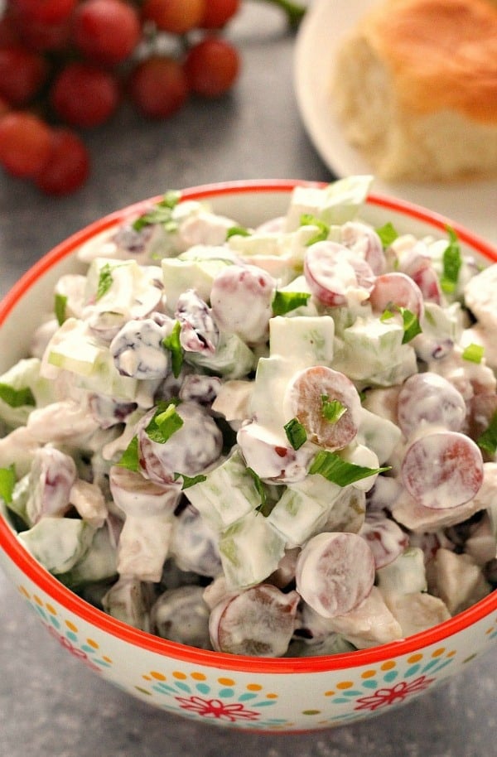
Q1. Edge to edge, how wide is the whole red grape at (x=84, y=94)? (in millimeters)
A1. Approx. 20mm

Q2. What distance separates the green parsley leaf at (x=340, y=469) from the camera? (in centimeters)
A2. Approx. 26.2cm

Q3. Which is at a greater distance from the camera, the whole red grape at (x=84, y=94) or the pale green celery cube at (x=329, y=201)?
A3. The whole red grape

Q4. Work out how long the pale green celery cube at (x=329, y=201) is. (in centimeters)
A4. Approx. 1.9cm

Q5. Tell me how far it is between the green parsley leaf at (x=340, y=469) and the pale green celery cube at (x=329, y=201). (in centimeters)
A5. Approx. 7.4cm

